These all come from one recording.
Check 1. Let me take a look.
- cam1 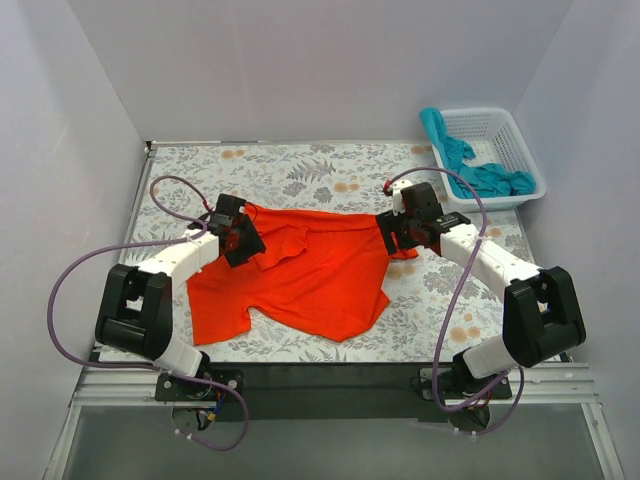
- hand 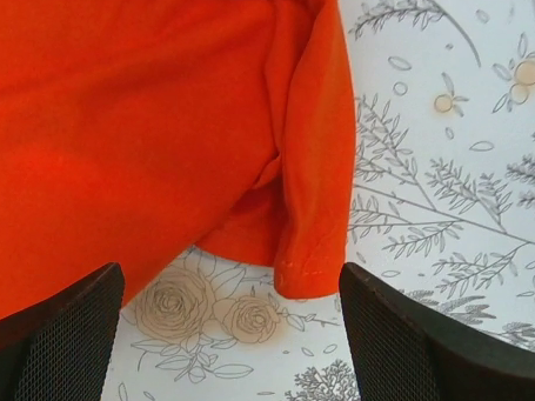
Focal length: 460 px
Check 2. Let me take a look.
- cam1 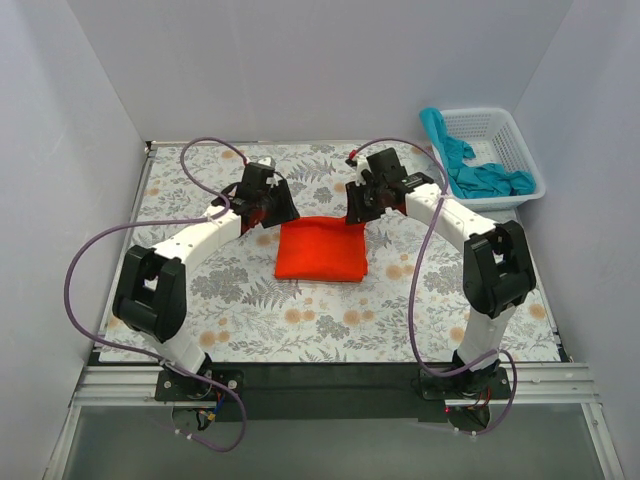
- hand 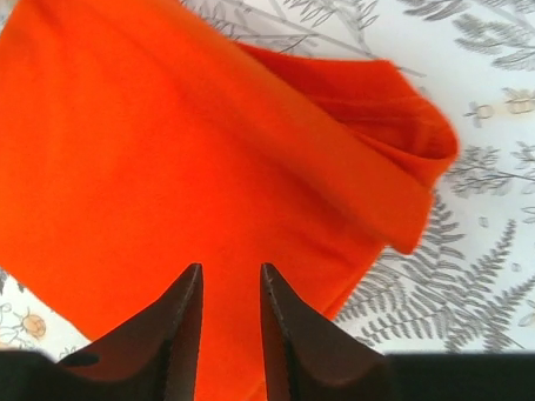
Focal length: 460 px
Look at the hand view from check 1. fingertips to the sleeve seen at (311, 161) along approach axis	5.8 centimeters
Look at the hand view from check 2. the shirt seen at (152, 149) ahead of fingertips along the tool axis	8.5 centimeters
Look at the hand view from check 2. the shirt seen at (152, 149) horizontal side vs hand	Left
